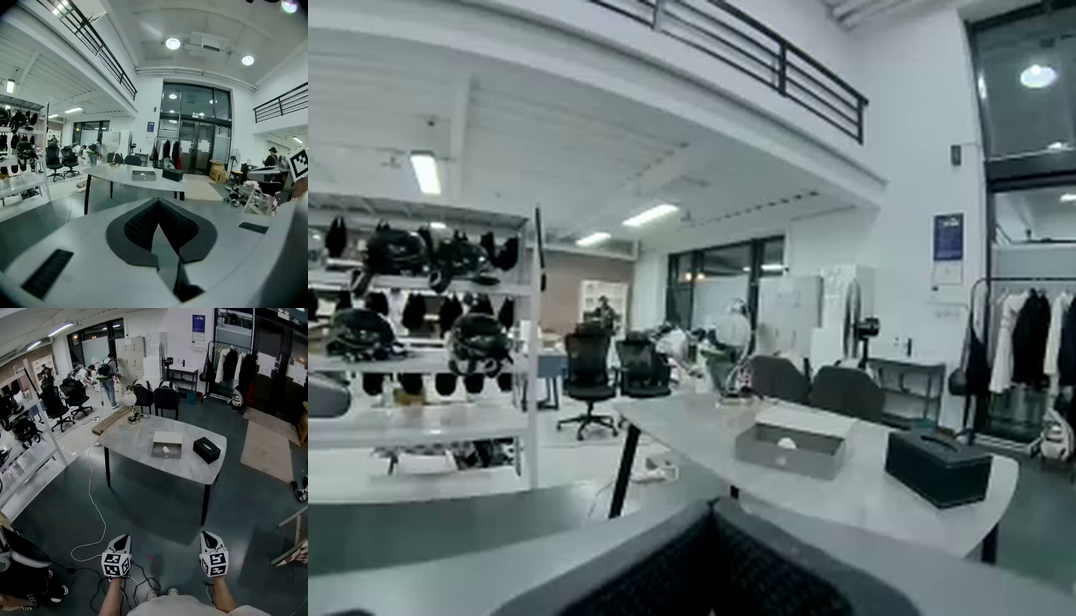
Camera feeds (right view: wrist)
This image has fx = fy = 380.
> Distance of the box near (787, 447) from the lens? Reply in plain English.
Maybe 0.82m.
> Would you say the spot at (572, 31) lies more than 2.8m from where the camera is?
no
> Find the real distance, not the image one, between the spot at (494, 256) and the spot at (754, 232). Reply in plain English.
It's about 3.53m.
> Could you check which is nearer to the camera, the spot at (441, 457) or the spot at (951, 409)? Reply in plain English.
The spot at (441, 457) is nearer.
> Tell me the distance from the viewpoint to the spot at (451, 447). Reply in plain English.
Estimated at 2.29m.
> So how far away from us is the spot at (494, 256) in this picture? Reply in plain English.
It's roughly 2.36m from the lens.
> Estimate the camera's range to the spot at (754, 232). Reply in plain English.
Close to 5.06m.
